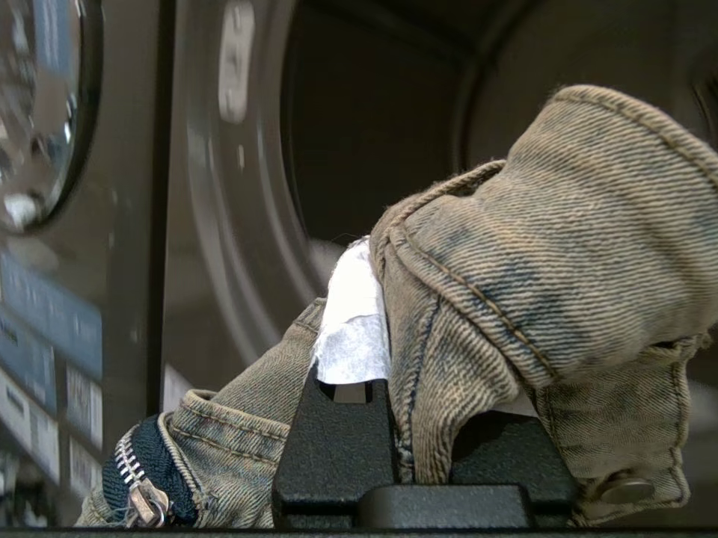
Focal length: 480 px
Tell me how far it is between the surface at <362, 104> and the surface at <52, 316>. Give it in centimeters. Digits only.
56.0
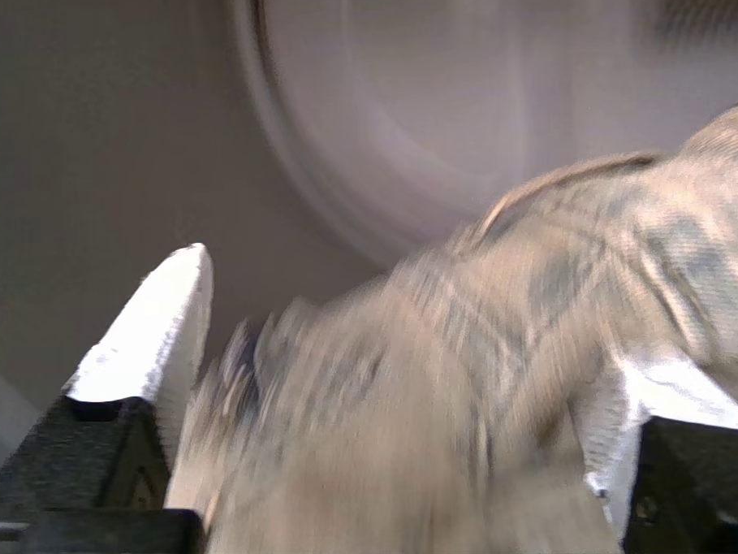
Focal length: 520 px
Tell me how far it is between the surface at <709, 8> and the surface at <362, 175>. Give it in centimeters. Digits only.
38.7
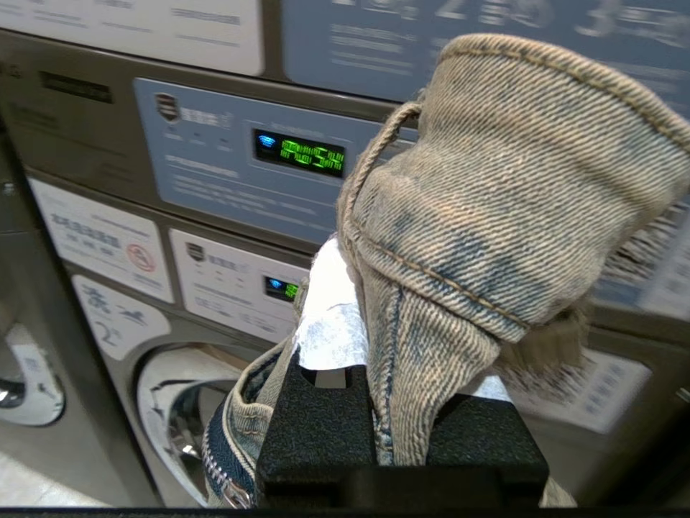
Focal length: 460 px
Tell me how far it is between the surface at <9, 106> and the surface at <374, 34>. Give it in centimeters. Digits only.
35.8
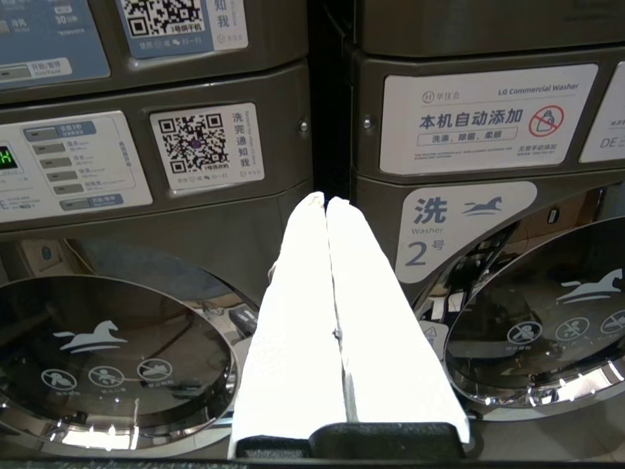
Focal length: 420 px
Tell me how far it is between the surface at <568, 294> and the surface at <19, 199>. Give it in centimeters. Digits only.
71.9
